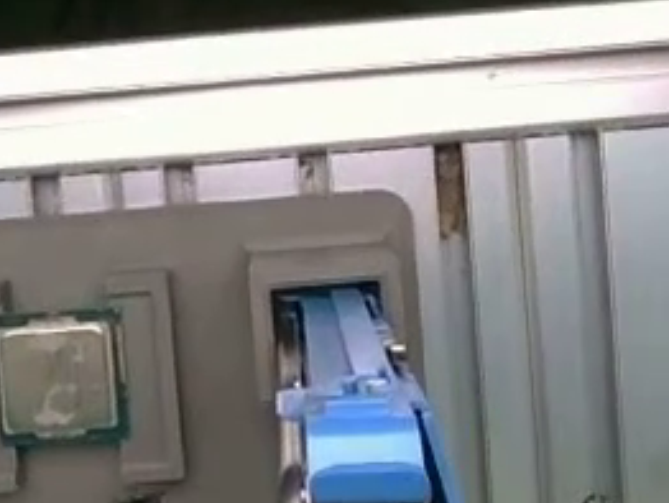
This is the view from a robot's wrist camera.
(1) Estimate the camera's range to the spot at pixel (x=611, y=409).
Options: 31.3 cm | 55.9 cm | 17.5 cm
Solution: 31.3 cm
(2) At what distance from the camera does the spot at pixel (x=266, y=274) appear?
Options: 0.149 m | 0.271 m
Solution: 0.271 m
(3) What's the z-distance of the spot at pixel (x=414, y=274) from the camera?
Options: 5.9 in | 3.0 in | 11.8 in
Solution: 11.8 in
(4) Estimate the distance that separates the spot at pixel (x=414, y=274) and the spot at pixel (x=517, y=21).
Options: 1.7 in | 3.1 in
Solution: 3.1 in
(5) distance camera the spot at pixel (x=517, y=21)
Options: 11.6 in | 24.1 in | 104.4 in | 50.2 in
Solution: 11.6 in
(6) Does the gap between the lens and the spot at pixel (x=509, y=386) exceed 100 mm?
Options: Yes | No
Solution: Yes
